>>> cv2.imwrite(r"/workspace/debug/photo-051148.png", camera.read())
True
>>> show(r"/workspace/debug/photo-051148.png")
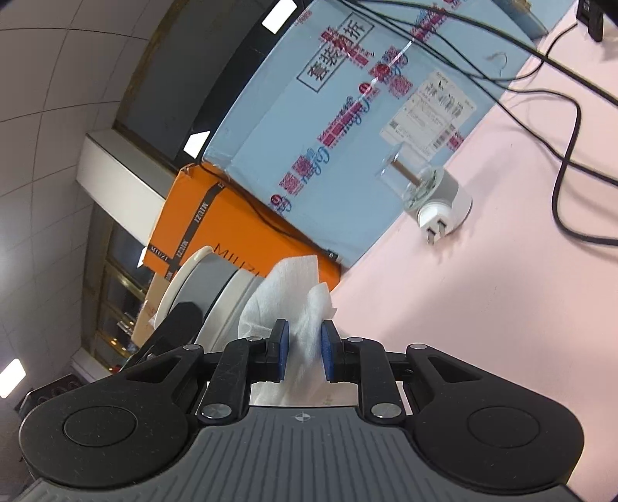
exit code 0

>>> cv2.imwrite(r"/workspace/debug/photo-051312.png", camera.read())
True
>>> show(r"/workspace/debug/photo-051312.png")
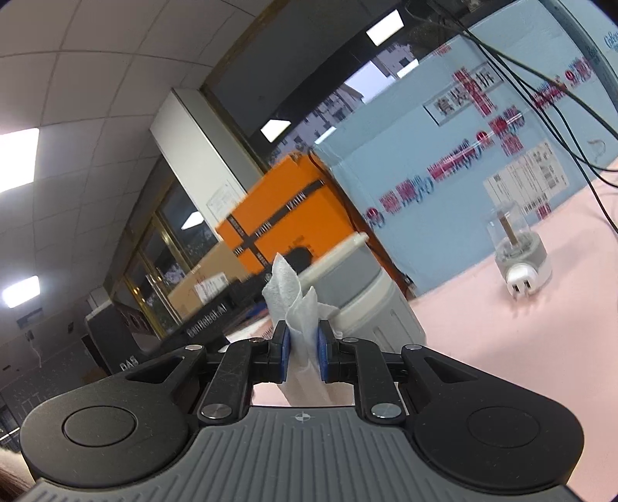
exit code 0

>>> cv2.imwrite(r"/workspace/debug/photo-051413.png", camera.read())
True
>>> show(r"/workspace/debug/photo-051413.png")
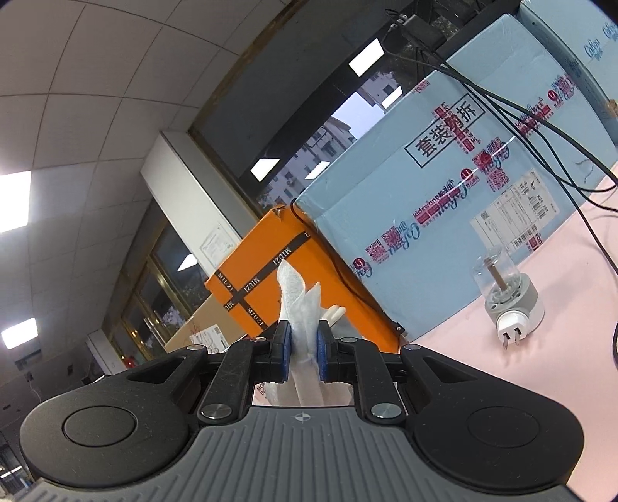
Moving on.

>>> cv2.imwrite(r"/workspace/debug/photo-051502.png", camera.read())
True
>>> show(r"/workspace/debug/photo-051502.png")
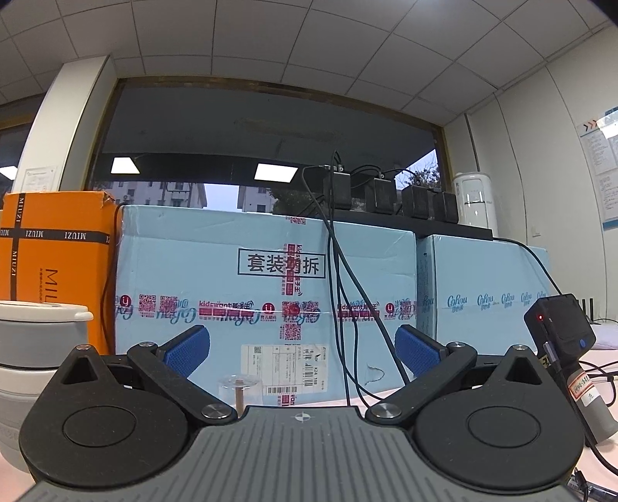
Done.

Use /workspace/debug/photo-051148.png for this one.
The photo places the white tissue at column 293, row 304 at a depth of 132mm.
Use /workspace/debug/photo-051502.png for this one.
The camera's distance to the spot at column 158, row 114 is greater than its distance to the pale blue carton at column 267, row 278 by 2006mm.
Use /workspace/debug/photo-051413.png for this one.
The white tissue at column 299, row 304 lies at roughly 130mm from the camera.
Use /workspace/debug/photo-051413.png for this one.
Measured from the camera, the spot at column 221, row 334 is 661mm away.
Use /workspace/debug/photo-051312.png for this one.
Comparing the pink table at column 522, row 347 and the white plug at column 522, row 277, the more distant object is the white plug.
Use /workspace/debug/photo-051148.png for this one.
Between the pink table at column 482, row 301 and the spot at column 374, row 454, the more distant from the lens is the pink table at column 482, row 301.
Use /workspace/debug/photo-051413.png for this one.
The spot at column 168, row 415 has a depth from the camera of 51mm.
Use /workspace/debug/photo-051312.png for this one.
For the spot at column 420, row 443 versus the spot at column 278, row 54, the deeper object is the spot at column 278, row 54.
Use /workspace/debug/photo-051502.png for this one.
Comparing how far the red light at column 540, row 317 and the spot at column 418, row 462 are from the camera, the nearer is the spot at column 418, row 462.
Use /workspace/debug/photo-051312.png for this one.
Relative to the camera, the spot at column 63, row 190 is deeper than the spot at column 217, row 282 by 1354mm.
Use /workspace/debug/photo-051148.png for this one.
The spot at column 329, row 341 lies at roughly 104mm from the camera.
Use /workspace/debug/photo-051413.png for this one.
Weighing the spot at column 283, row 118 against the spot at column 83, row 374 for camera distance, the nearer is the spot at column 283, row 118.
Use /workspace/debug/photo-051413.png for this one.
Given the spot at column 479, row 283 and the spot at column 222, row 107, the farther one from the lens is the spot at column 222, row 107.
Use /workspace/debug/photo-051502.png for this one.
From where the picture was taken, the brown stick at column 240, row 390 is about 249mm away.
